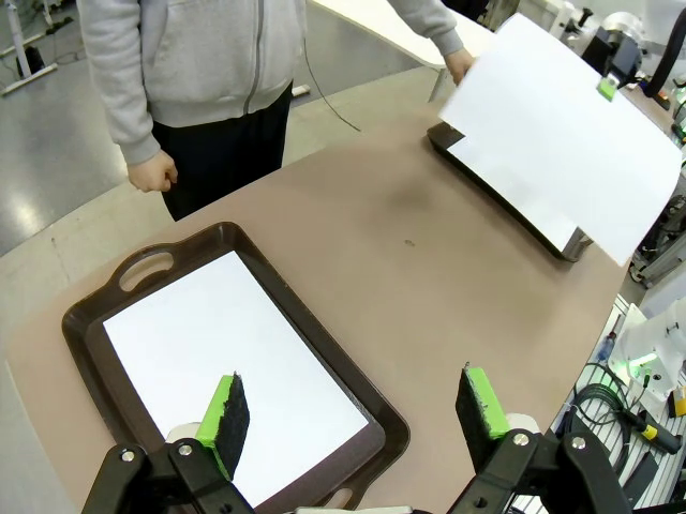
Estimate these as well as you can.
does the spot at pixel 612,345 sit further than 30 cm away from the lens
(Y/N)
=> Y
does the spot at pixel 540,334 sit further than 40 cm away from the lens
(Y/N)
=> Y
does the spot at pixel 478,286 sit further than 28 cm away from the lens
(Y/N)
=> Y
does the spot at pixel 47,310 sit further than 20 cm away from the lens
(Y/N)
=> Y
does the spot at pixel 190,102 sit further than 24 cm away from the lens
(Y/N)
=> Y
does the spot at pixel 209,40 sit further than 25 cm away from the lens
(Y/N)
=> Y
